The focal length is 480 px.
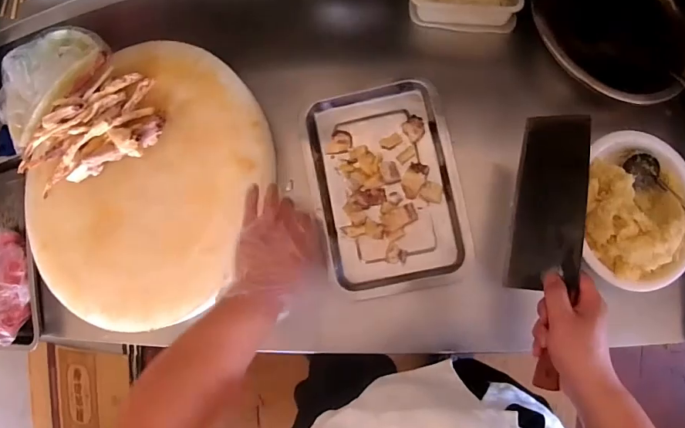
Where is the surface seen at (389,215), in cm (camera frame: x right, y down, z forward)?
(6.7, 0.2, 67.1)

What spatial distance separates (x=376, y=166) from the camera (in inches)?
26.90

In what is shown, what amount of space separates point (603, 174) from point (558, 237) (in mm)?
166

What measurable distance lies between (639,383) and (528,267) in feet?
4.244

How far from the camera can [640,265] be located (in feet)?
1.842

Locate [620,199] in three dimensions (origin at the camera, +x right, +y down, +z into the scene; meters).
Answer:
(0.376, -0.029, 0.563)

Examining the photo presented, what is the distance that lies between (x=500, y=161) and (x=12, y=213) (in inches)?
37.09

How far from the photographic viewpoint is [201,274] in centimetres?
65.5

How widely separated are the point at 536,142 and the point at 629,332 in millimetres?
387

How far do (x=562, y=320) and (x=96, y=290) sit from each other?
681 millimetres

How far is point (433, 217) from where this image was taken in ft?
2.224

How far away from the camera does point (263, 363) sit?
1536 mm

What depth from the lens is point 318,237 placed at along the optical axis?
0.712 metres

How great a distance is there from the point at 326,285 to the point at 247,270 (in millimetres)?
198

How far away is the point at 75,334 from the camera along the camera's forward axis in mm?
795

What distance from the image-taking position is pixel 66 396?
5.334 feet

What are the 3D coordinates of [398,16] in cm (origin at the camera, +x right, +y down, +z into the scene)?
(9.4, -34.2, 76.2)

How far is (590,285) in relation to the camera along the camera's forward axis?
462 millimetres
